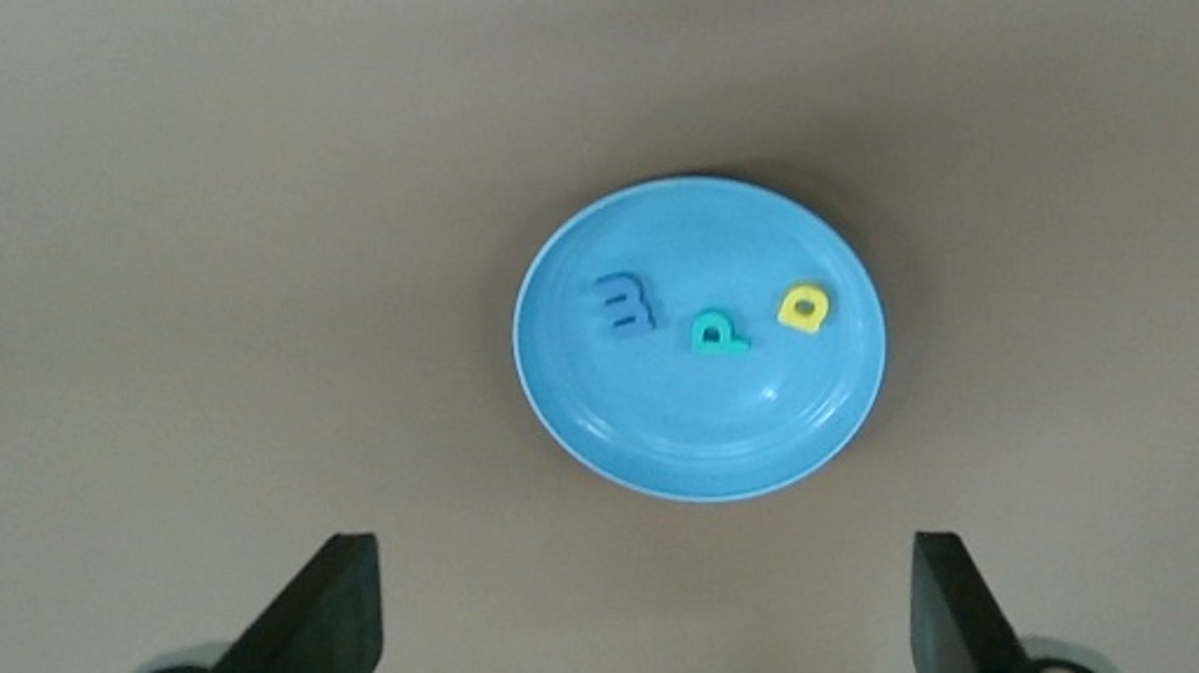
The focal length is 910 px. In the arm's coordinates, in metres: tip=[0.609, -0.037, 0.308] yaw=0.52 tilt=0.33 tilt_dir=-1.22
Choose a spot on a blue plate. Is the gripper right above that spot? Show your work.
Blue plate: pixel (702, 329)
Where the gripper would land: (720, 77)
Gap right in the picture: about -0.010 m
Gap up in the picture: about -0.135 m
Picture right, in the arm's axes = (cos(yaw), sin(yaw)) = (cos(0.52), sin(0.52)) = (0.868, 0.497)
Picture up, in the arm's axes = (-sin(yaw), cos(yaw)) = (-0.497, 0.868)
Move = gap right * picture right + gap up * picture up = -0.010 * (0.868, 0.497) + (-0.135) * (-0.497, 0.868) = (0.058, -0.122) m
New position = tip + move = (0.609, -0.037) + (0.058, -0.122) = (0.667, -0.159) m
Length of the move = sqrt(0.058^2 + (-0.122)^2) = 0.135 m
Lined up (within 0.02 m)? 0.135 >= 0.02, so no
